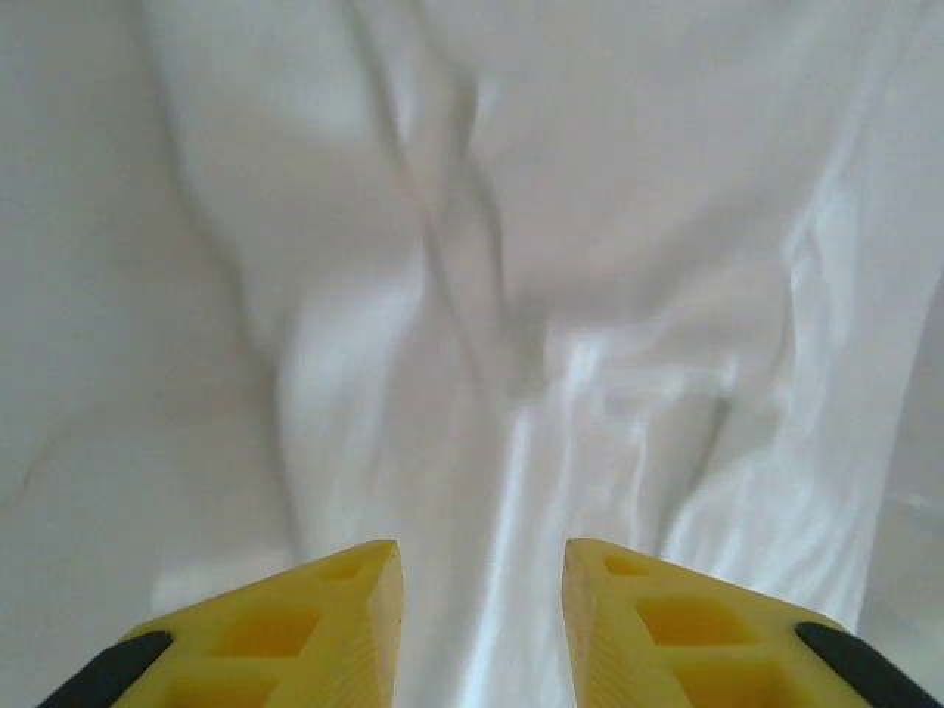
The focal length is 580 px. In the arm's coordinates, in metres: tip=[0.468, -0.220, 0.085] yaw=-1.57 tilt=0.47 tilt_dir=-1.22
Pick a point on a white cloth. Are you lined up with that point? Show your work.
White cloth: at (592, 264)
Where the gripper would land: (377, 430)
Gap right in the image ~ 0.061 m
Gap up in the image ~ 0.038 m
Image right, in the arm's axes = (cos(yaw), sin(yaw)) = (cos(-1.57), sin(-1.57)) = (0.001, -1.000)
Image up, in the arm's axes = (-sin(yaw), cos(yaw)) = (1.000, 0.001)
Move = gap right * image right + gap up * image up = 0.061 * (0.001, -1.000) + 0.038 * (1.000, 0.001) = (0.038, -0.061) m
Goal = tip + move = (0.468, -0.220) + (0.038, -0.061) = (0.506, -0.281) m
Distance to move = sqrt(0.038**2 + (-0.061)**2) = 0.072 m
Lined up (within 0.02 m)? 0.072 >= 0.02, so no
